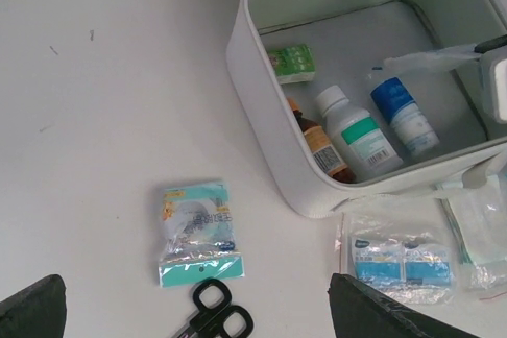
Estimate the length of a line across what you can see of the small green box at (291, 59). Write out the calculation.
True size: about 3.8 cm
Edge pixels: (288, 46), (297, 82)
Apparent size = sqrt((297 - 288)^2 + (82 - 46)^2) = 37 px
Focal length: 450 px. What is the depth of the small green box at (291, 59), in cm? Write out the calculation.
Depth = focal length * true size / apparent size = 450 * 3.8 / 37 = 46.2 cm
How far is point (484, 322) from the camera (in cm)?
43.2
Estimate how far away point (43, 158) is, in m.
0.423
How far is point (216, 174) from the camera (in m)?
0.440
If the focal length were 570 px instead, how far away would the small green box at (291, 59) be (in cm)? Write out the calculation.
Depth = focal length * true size / apparent size = 570 * 3.8 / 37 = 58.5 cm
